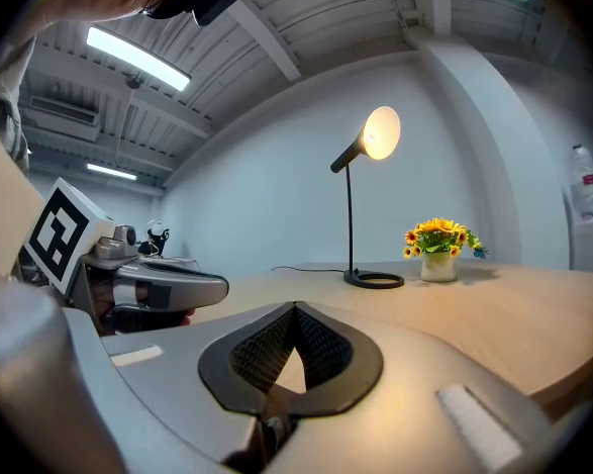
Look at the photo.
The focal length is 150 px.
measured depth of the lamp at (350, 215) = 52.2 centimetres
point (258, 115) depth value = 167.9 centimetres
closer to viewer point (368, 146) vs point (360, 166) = Point (368, 146)
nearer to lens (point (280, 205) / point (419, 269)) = Point (419, 269)
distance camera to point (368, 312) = 22.9 centimetres
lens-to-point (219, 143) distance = 207.7 centimetres
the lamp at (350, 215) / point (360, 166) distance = 72.7 centimetres
